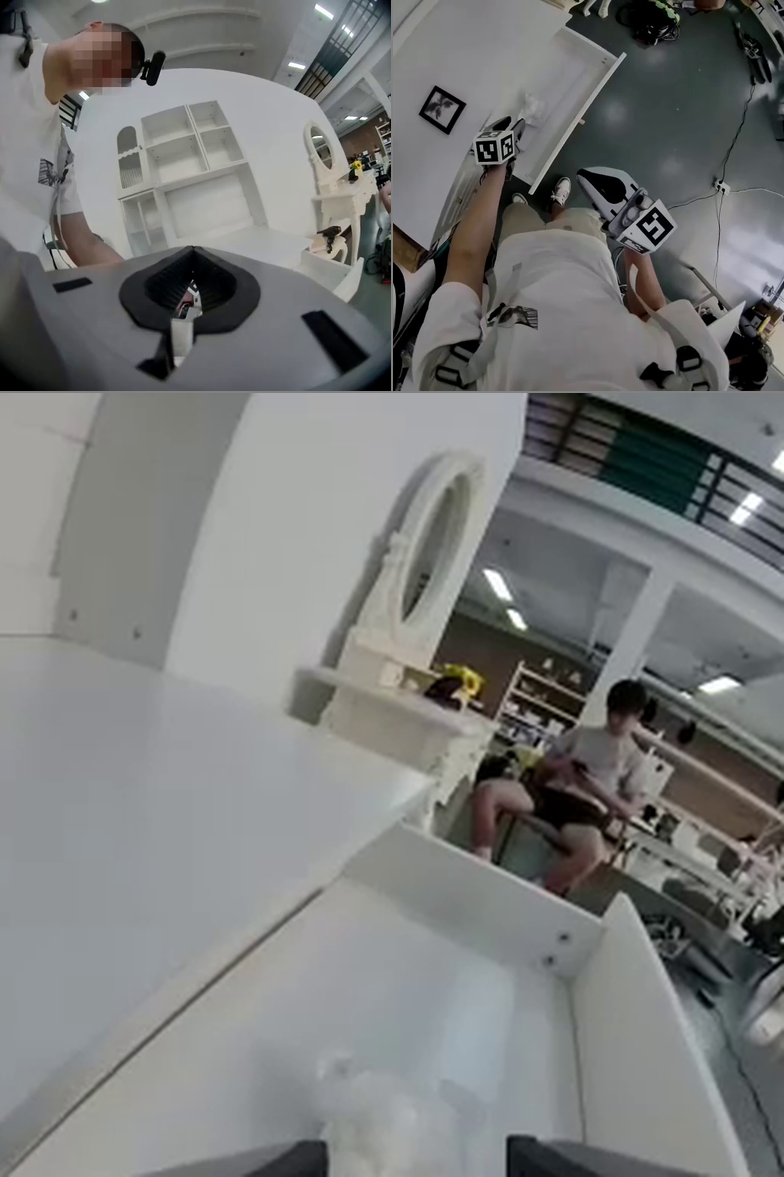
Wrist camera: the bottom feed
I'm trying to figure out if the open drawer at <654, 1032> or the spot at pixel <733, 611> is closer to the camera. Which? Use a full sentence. Checking the open drawer at <654, 1032> against the spot at pixel <733, 611>, the one with less depth is the open drawer at <654, 1032>.
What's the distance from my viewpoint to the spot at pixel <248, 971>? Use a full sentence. Relative to the camera, the spot at pixel <248, 971> sits at a depth of 28.9cm.
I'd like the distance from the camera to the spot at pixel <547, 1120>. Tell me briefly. The spot at pixel <547, 1120> is at a depth of 25.2cm.
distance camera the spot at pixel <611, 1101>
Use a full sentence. Seen from the camera, the spot at pixel <611, 1101> lies at a depth of 24.4cm.
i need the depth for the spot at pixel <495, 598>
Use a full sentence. The range from the camera to the spot at pixel <495, 598> is 561.3cm.
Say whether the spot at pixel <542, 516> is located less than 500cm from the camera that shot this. Yes
